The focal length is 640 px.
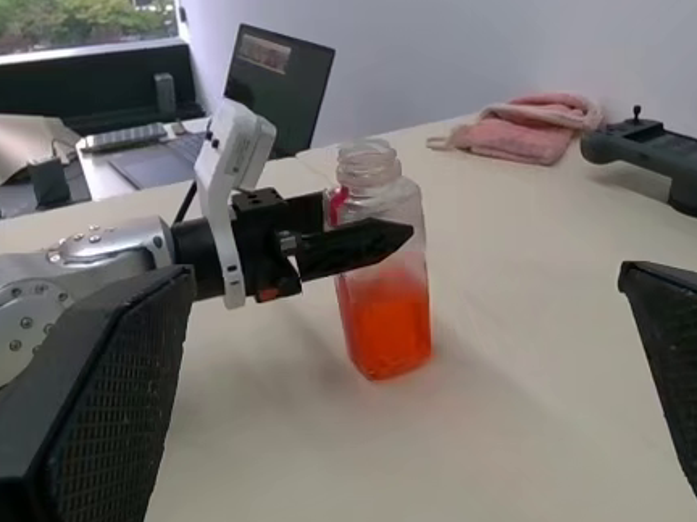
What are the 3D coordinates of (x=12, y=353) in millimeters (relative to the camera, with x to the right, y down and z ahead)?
(-167, 46, 316)

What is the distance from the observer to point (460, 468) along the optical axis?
37.1cm

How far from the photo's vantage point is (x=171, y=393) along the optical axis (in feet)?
0.305

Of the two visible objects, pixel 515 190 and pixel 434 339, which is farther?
pixel 515 190

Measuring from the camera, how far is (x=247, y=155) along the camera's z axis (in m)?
0.349

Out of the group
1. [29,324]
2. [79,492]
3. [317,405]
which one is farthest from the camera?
[317,405]

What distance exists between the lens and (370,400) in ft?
1.376

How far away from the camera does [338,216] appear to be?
367mm

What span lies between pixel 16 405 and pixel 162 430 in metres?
0.027

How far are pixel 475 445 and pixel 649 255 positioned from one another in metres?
0.290

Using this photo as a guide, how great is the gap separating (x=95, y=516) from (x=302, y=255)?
300 millimetres

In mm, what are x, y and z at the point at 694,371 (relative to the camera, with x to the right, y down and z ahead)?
(45, 15, 84)

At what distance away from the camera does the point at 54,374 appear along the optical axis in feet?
0.221

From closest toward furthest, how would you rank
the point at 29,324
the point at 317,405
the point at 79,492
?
the point at 79,492 < the point at 29,324 < the point at 317,405

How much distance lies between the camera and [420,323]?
43.0 cm

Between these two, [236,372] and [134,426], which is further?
[236,372]

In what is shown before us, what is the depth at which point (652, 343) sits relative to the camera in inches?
3.77

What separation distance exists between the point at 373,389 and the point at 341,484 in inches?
3.16

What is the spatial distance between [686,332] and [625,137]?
2.138 feet

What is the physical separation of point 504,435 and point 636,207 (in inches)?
14.45

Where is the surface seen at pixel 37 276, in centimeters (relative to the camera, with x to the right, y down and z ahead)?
(-15.5, 0.8, 31.4)

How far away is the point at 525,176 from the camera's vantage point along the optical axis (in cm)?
73.2

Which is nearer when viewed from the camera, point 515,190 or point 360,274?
point 360,274
